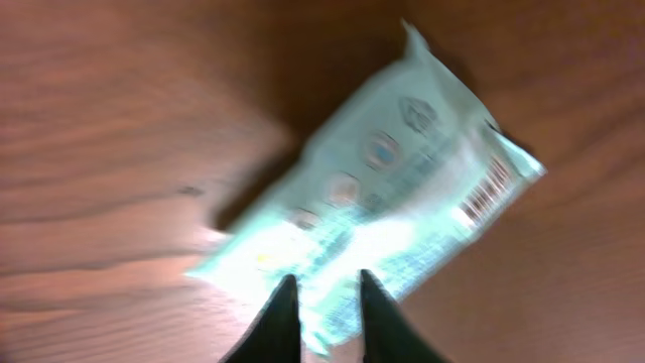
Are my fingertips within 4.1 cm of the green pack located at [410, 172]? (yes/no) no
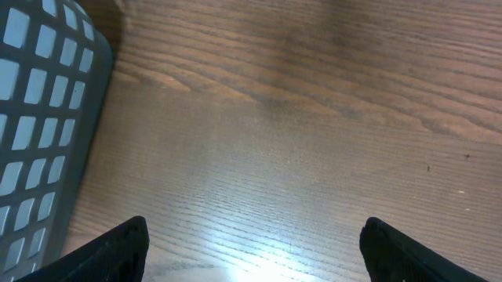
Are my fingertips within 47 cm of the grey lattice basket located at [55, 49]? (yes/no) yes
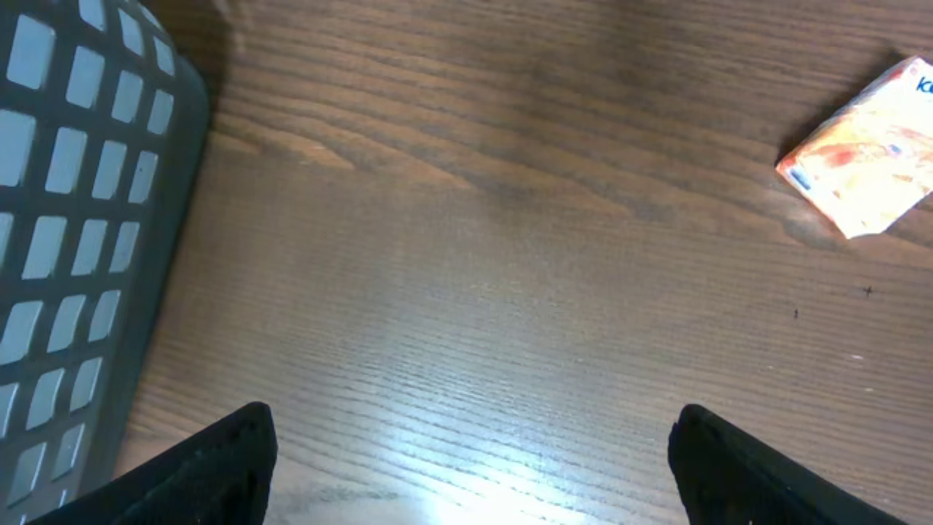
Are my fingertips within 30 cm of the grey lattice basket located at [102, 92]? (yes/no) yes
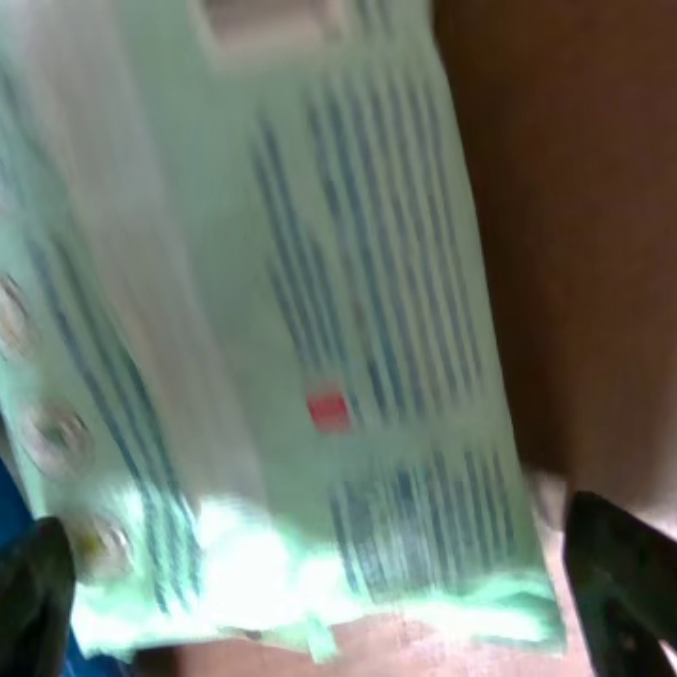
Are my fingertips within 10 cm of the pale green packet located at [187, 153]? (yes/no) yes
